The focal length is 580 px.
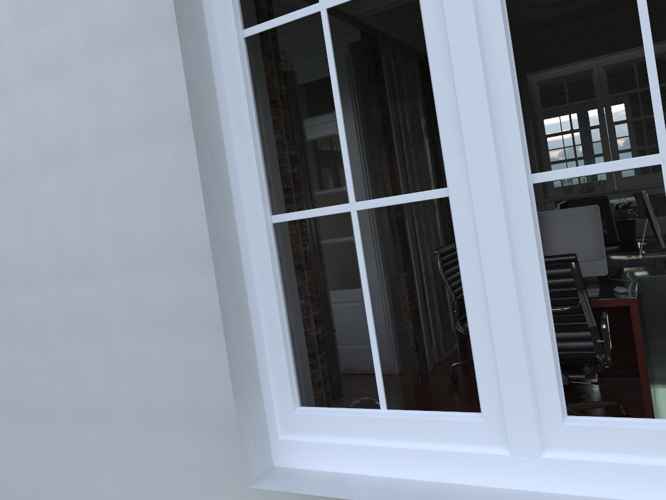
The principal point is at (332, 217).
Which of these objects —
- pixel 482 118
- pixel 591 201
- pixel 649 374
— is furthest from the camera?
pixel 591 201

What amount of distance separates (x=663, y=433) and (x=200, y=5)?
1.60 meters

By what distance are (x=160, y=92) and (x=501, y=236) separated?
1.27m

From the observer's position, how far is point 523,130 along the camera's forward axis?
4.34 ft

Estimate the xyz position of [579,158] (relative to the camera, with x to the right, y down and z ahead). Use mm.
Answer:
(2875, -691, 6727)

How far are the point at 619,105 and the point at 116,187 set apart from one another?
19.9ft

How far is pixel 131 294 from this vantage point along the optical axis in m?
2.12

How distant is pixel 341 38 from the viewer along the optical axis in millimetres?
4743

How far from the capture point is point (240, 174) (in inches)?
66.3

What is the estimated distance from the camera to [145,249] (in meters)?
2.07

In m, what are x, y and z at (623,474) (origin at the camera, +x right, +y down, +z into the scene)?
(0.63, 0.56, 1.25)

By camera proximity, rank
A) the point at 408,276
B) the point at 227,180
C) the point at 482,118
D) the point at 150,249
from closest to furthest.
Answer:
the point at 482,118 → the point at 227,180 → the point at 150,249 → the point at 408,276

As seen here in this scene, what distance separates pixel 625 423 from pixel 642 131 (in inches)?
238

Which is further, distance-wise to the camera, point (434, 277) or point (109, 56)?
point (434, 277)

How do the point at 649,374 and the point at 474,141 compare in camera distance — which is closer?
the point at 474,141

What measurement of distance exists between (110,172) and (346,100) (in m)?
2.97

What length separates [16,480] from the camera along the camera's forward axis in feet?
8.39

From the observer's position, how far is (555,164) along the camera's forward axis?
688 cm

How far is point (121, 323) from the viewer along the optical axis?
216 cm

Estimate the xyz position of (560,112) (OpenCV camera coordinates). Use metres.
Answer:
(2.69, -1.25, 6.81)

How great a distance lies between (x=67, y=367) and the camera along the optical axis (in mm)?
2328

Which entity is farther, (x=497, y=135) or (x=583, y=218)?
(x=583, y=218)

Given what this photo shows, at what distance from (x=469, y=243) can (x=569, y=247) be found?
7.69ft
